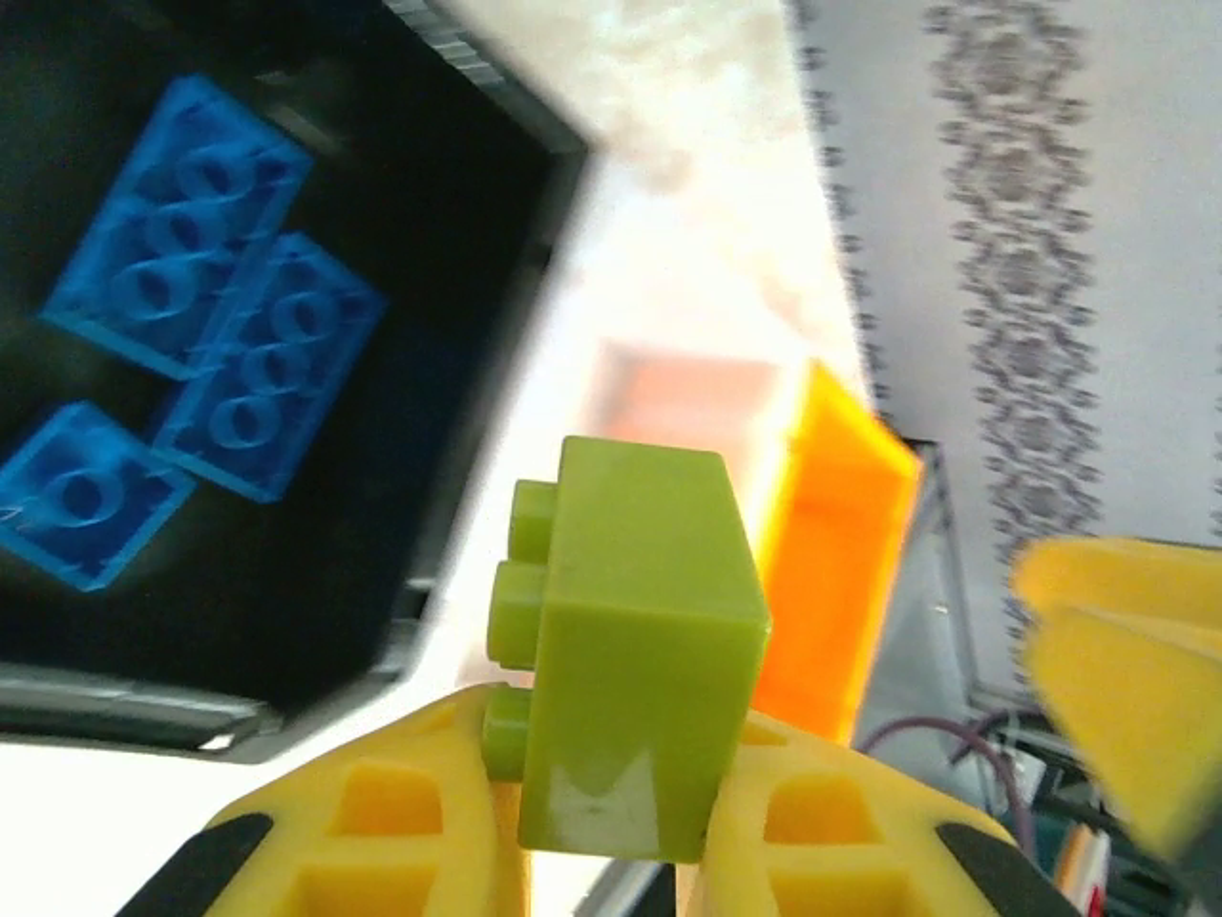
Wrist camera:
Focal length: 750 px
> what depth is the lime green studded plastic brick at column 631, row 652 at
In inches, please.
It's roughly 2.6 inches from the lens.
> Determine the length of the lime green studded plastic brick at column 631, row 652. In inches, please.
Around 1.7 inches, longest side.
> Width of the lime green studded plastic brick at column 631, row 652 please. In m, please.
Close to 0.026 metres.
